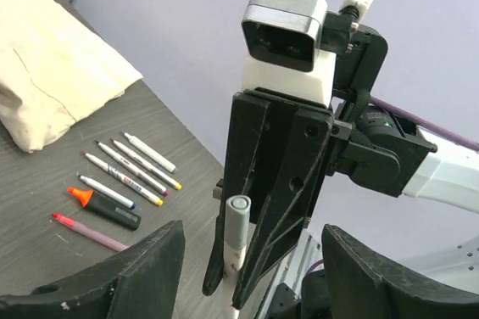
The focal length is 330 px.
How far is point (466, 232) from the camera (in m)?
0.69
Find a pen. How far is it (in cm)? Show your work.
Location: (93, 159)
Opposite edges: (83, 152), (161, 204)
Span in the image = √((161 - 83)² + (204 - 152)²) = 94 px
True span ≈ 13.2 cm
Depth = focal length × true span / span in the image = 330 × 13.2 / 94 = 46.3 cm
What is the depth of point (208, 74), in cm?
70.4
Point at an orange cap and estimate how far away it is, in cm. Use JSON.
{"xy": [84, 196], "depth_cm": 41.9}
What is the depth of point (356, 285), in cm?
8.9
